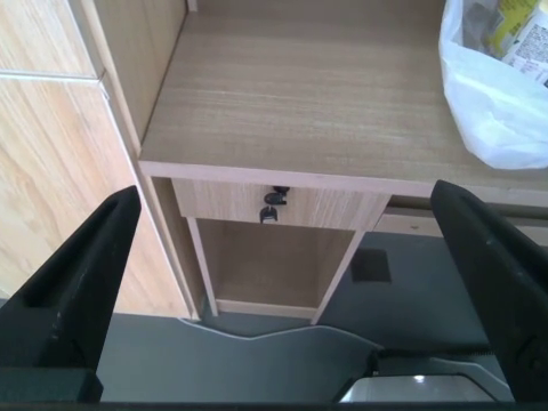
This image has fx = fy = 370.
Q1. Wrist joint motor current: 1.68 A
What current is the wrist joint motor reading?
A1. 1.68 A

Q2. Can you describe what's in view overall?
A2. The camera looks down at a light wood-grain desk with a small drawer and an open cubby beneath it, next to a pale wooden panel on the left. A white bag with something yellow and white in it sits on the desktop at the right. Two dark gripper fingers frame the view, and a light cable runs across the grey floor.

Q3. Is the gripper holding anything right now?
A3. No, it's empty.

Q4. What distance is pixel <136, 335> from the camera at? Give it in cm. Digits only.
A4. 102.6

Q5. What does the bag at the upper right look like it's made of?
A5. Thin white plastic

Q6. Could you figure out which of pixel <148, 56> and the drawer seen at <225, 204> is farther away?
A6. drawer seen at <225, 204>

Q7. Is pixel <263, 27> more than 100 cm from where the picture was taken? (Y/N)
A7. N

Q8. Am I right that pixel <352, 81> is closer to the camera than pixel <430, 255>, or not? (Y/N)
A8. Y

